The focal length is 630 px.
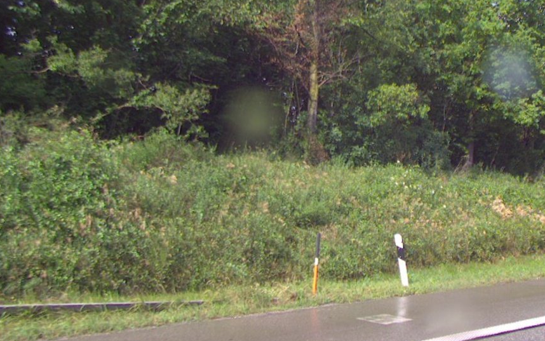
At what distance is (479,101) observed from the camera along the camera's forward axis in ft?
99.7

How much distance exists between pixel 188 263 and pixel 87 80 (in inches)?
222

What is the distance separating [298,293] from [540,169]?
925 inches

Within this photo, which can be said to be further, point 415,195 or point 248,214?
point 415,195

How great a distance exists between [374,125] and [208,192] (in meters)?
10.1

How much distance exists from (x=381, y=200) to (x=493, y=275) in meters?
4.06

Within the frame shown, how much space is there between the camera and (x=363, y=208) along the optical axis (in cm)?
1641

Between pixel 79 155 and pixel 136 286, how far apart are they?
2965 millimetres

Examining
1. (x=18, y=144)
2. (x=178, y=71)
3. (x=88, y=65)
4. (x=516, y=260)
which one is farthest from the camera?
(x=178, y=71)

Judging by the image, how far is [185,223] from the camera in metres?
13.0

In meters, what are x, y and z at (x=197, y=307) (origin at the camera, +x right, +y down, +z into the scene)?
(-1.03, 1.85, 8.87)

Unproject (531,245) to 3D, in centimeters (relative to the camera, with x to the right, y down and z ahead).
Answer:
(794, 221, 1867)

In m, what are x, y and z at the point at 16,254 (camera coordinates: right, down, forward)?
(-4.12, 1.32, 10.54)

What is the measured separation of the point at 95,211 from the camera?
467 inches

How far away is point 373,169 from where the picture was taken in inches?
742

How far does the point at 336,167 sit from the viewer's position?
1967 cm

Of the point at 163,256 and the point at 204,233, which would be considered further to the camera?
the point at 204,233

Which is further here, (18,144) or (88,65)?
(88,65)

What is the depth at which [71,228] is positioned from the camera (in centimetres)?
1141

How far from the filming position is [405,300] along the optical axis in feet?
32.8

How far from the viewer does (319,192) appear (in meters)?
16.6

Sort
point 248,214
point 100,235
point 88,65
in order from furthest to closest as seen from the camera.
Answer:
1. point 88,65
2. point 248,214
3. point 100,235

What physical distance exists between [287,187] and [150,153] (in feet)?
11.1
